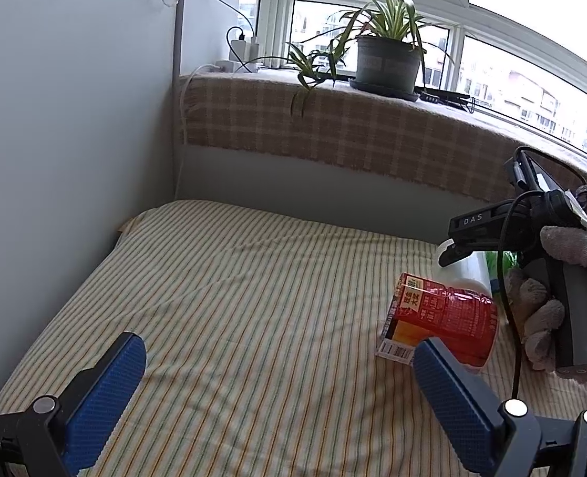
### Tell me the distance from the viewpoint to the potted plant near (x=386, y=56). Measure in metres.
0.514m.

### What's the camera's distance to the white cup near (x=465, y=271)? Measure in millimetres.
295mm.

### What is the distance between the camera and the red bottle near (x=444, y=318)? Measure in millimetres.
229mm.

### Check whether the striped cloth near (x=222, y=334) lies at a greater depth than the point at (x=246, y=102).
No.

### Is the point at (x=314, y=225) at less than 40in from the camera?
Yes.

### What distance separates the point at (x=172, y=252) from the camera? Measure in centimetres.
37.4cm.

